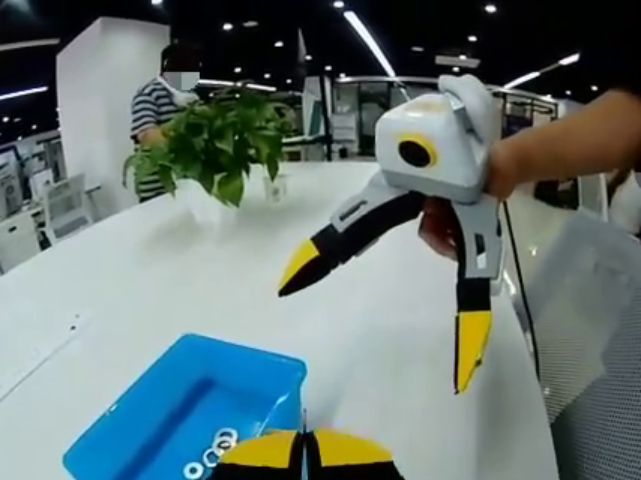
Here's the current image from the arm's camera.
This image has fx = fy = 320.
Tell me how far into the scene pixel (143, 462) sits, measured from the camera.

173 mm

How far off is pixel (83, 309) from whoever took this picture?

397 mm

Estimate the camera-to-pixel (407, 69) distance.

5338 mm

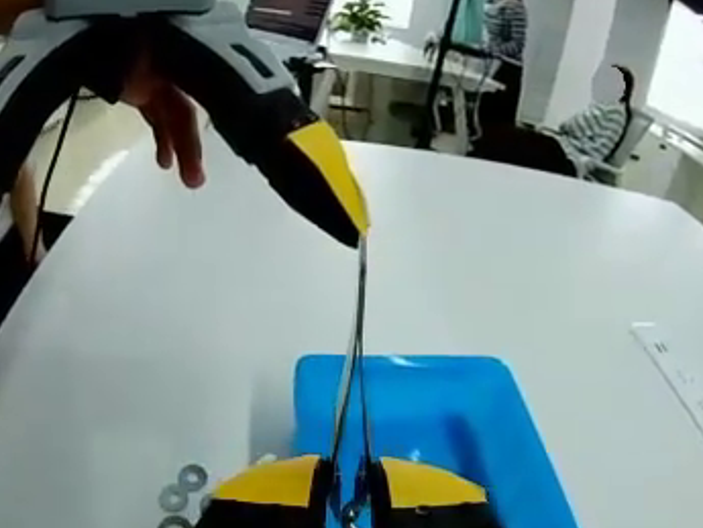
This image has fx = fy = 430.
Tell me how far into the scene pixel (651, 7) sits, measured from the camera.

2872 mm

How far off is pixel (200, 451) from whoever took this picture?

213 mm

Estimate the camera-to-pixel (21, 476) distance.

165 mm

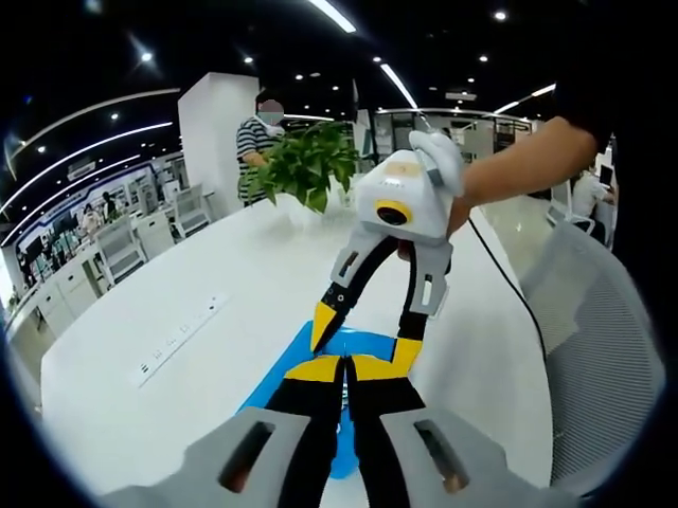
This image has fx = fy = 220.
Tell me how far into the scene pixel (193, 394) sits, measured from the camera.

217 mm

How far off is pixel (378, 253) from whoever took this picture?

204 mm

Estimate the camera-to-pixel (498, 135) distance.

4199 mm

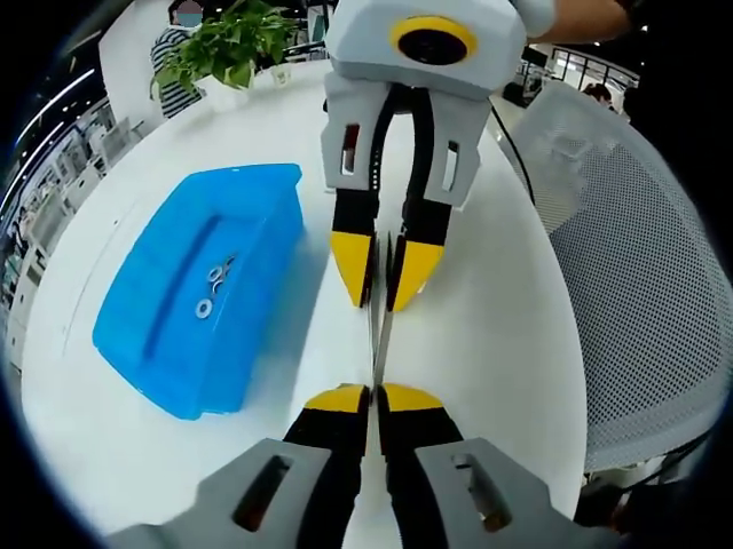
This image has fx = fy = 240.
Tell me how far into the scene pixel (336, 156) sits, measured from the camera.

107 mm

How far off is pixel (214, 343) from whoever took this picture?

86 mm

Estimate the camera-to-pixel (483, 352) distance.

133 mm

